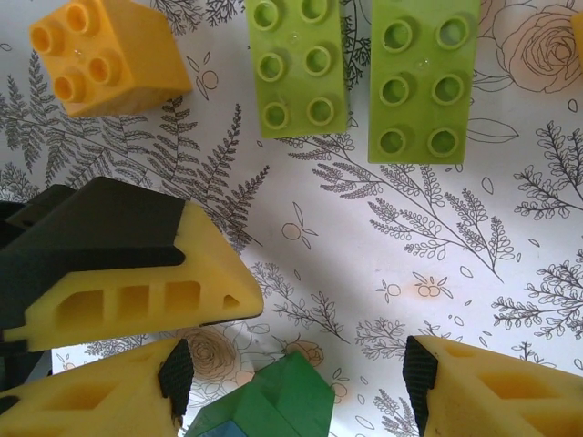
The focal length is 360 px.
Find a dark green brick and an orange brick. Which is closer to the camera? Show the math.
Dark green brick: pixel (273, 405), depth ~ 14.1 cm
Orange brick: pixel (109, 55), depth ~ 11.4 cm
Compare the depths: 11.4 < 14.1
Answer: orange brick
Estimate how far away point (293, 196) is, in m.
0.155
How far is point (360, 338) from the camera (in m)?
0.169
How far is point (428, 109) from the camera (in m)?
0.114
